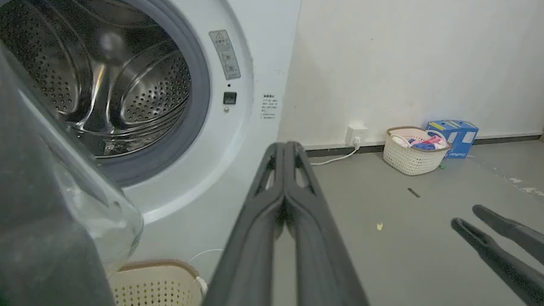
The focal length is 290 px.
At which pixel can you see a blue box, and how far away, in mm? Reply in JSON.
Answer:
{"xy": [454, 135], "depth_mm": 1444}

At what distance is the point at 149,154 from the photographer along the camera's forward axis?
527 millimetres

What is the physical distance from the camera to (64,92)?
2.401 feet

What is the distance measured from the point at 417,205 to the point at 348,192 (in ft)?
0.943

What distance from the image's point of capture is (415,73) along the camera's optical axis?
1.317 metres

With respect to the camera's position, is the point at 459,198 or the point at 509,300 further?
the point at 459,198

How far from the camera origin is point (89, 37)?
2.280 feet

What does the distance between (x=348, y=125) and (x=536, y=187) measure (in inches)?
41.21

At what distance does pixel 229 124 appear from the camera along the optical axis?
1.744 feet

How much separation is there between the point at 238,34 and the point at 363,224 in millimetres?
803

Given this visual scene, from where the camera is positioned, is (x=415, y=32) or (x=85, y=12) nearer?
(x=85, y=12)

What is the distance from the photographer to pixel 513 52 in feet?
4.736

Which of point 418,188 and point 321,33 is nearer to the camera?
point 321,33

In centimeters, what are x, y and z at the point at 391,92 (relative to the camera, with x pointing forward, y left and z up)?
(133.6, -56.6, 28.6)

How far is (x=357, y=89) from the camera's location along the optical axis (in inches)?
49.92

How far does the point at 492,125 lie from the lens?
172.5 cm

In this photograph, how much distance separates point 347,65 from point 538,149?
1.695 meters

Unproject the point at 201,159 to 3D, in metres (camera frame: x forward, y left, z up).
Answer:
(0.549, 0.128, -0.012)
